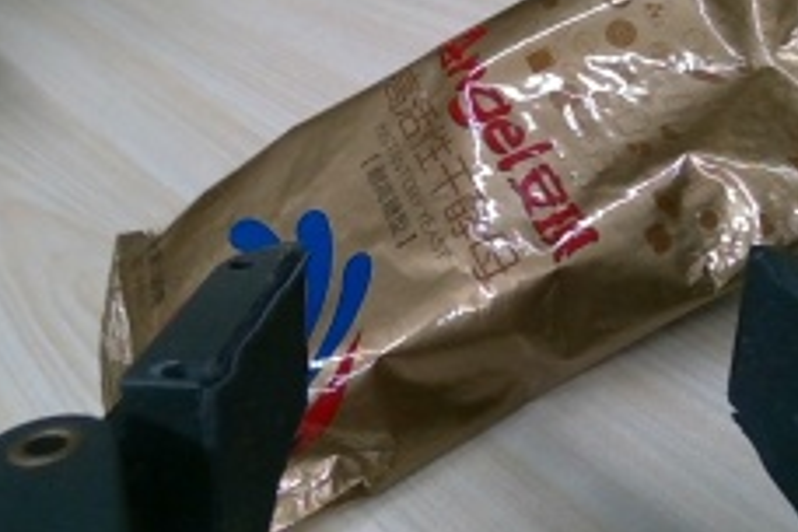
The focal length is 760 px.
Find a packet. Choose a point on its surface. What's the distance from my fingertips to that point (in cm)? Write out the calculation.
Where the fingertips would meet: pixel (507, 282), depth ≈ 11.2 cm
Packet: pixel (582, 187), depth ≈ 14.3 cm
Ahead = object depth − fingertip depth = 14.3 − 11.2 = 3.1 cm
Right of the fingertips ≈ 1.7 cm
Down from the fingertips ≈ -1.6 cm
Total distance = √(ahead² + right² + down²) = √(3.1² + 1.7² + (-1.6)²) = 3.9 cm
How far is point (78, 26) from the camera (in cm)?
29.0
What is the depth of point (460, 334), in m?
0.142
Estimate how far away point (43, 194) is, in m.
0.241
